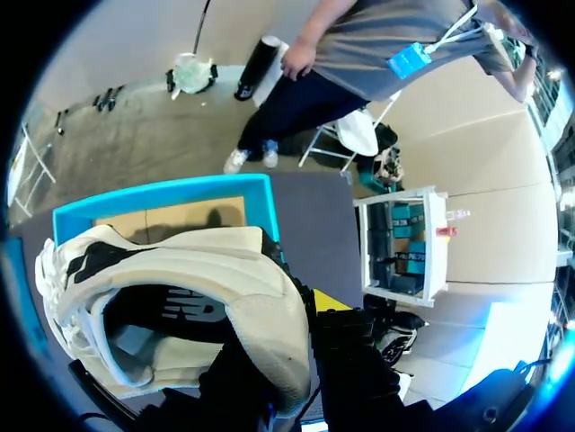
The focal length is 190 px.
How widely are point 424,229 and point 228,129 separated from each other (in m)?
1.668

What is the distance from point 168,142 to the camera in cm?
91.1

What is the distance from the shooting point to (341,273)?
513mm

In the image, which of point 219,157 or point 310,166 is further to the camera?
point 310,166

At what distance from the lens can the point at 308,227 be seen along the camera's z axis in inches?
18.45

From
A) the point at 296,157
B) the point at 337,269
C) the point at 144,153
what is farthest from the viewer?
the point at 296,157

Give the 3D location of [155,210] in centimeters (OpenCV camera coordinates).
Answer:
(-27.8, -2.1, 28.7)

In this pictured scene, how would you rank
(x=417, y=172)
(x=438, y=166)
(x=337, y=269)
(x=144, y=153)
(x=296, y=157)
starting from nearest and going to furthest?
(x=337, y=269), (x=144, y=153), (x=296, y=157), (x=438, y=166), (x=417, y=172)

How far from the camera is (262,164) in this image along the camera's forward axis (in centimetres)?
122.7

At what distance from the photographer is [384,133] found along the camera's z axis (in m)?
1.273

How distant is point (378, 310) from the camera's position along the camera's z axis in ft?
4.713

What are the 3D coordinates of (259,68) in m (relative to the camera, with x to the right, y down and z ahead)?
(-0.259, -0.959, 0.888)

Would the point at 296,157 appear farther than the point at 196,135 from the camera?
Yes

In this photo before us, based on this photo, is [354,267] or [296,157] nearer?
[354,267]

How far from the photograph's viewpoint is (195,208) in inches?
12.97

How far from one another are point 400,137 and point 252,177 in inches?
87.78

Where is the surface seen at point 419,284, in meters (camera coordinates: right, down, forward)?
(0.861, 0.460, 1.123)

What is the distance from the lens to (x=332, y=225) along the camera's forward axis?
0.507 meters

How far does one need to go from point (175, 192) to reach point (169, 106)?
123.8 centimetres

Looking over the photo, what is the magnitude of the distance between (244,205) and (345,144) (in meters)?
0.874

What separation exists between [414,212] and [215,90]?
174.4 cm

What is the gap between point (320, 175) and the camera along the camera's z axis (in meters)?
0.501

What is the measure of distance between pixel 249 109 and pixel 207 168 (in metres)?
0.559
